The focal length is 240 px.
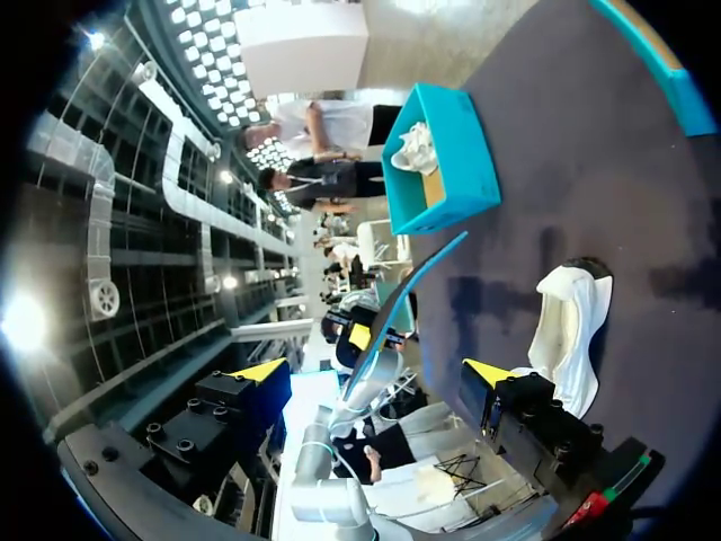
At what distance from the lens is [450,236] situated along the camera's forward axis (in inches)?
26.06

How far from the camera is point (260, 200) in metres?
6.472

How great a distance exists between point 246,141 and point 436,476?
3288 millimetres

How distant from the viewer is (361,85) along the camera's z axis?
4244mm

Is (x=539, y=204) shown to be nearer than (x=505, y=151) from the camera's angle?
Yes

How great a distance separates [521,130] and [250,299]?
23.830 ft

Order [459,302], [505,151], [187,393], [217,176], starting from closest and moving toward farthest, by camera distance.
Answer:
[505,151]
[459,302]
[187,393]
[217,176]

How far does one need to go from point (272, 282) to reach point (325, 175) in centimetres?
609.7

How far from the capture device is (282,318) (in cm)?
678.6

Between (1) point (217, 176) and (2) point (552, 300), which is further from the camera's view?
(1) point (217, 176)

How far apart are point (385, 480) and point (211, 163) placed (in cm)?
754.7

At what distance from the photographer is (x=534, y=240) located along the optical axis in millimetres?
355

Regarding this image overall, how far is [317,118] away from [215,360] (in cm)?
520.2

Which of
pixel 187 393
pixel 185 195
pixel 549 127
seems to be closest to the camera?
pixel 549 127

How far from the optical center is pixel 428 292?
88.2cm

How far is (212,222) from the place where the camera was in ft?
14.900

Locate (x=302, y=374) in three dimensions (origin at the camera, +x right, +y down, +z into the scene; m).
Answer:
(-0.756, 1.000, 2.203)

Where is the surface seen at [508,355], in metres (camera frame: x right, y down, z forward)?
(0.297, 0.176, 0.453)

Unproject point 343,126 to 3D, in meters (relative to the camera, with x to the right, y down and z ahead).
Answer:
(-0.217, -0.978, 1.313)

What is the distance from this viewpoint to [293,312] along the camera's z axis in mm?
6803

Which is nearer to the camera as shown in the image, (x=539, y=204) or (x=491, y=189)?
(x=539, y=204)

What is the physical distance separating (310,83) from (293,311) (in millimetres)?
6345

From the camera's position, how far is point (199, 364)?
3.520 meters
